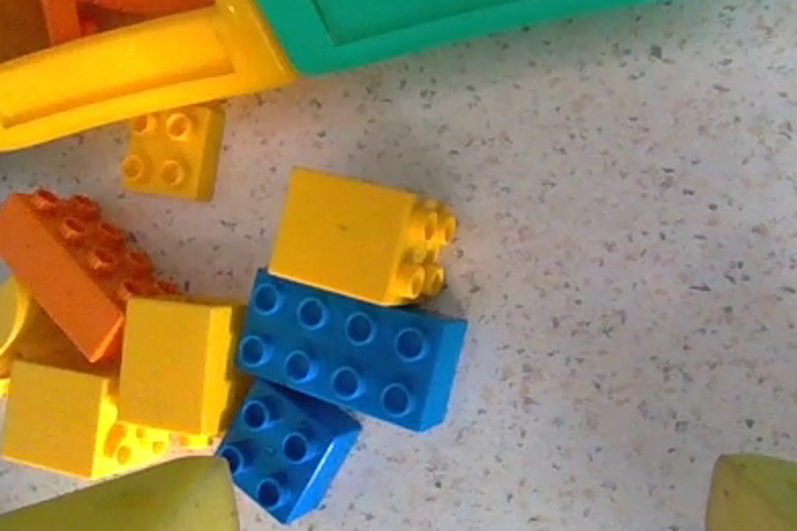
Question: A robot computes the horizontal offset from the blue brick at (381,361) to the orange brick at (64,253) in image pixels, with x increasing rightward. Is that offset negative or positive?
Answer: negative

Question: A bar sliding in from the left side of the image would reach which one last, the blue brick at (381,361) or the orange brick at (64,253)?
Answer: the blue brick

